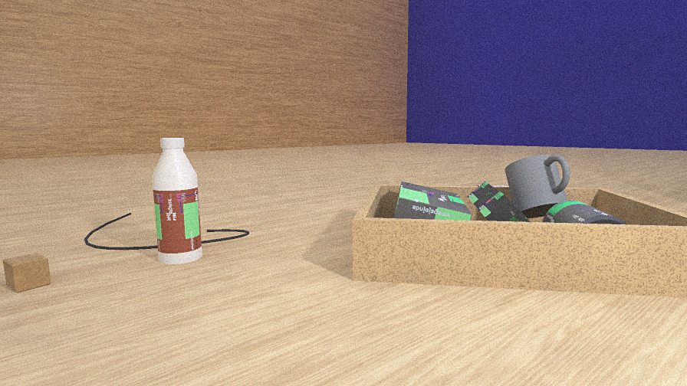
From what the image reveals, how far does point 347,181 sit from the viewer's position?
1.410m

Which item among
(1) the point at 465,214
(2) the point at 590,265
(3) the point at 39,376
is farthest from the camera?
(1) the point at 465,214

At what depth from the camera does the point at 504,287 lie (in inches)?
18.23

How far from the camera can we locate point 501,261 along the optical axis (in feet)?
1.506

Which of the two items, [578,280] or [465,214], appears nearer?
[578,280]

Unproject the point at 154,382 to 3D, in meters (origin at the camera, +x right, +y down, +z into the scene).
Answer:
(-0.137, 0.138, 0.296)

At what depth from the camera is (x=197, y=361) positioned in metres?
0.322

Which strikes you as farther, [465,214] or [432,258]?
[465,214]

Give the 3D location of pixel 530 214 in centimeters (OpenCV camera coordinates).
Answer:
(29.8, 3.5, 64.8)

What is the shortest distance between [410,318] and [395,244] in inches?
4.08

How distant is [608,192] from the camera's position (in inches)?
26.13

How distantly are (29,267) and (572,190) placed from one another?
79.6 cm

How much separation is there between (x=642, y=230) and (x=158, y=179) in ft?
1.885

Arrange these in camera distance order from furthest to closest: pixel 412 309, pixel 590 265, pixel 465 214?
pixel 465 214 → pixel 590 265 → pixel 412 309

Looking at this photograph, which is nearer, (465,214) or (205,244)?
(465,214)

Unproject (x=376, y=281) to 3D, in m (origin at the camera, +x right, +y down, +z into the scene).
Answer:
(0.040, 0.105, 0.486)

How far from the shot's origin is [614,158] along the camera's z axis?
2325mm

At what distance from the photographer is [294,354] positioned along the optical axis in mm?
332

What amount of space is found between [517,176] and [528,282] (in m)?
0.226

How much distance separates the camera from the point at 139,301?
0.436 m

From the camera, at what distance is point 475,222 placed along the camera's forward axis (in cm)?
46.1

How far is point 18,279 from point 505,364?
0.514 meters

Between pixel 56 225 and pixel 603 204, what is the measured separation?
3.260 ft
